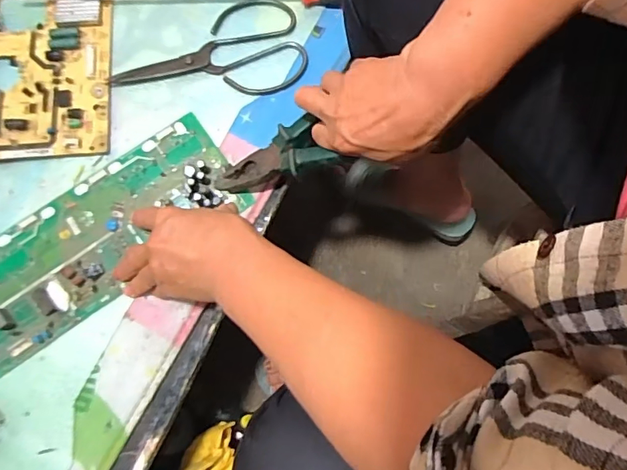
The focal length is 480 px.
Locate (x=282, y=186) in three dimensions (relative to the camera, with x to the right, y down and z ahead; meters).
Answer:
(-0.031, -0.049, 0.480)

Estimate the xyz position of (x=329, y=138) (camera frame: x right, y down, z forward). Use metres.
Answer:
(0.014, -0.081, 0.400)

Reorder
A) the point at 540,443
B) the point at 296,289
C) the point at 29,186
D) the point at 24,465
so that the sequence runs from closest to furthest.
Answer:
1. the point at 540,443
2. the point at 296,289
3. the point at 24,465
4. the point at 29,186

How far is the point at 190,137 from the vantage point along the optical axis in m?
0.470

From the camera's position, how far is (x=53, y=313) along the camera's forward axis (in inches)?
17.43

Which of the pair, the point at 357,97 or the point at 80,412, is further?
the point at 80,412

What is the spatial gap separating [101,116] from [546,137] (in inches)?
16.16

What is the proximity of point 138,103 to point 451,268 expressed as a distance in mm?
517

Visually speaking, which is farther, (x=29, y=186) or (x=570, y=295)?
(x=29, y=186)

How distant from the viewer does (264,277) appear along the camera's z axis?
1.030 ft

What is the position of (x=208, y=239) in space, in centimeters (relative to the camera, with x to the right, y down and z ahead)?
(-8.0, 0.3, 36.3)

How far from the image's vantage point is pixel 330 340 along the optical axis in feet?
0.874

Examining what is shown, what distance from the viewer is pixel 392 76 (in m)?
0.354

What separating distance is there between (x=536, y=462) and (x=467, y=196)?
528 mm

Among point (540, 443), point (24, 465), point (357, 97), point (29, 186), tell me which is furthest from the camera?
point (29, 186)

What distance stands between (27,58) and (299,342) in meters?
0.427

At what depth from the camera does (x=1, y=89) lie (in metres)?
0.477

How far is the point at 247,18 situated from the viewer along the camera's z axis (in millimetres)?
504

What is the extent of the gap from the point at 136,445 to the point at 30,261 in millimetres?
197

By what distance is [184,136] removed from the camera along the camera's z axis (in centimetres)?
47.0

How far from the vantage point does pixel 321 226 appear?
30.54 inches

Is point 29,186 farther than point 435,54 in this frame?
Yes

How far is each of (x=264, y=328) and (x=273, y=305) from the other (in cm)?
1.6
